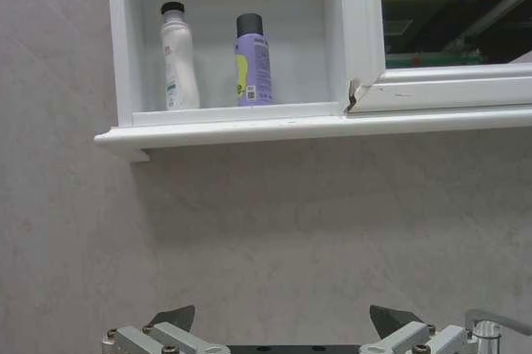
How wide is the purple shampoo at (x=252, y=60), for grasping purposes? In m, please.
0.043 m, roughly.
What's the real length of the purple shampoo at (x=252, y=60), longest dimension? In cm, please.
About 11.9 cm, I think.
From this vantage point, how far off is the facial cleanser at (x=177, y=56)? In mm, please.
I'd estimate 477 mm.
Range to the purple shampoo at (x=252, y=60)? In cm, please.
The camera is 46.5 cm from the purple shampoo at (x=252, y=60).
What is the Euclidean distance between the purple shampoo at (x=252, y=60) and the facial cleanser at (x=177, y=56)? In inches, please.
Just about 3.8 in.
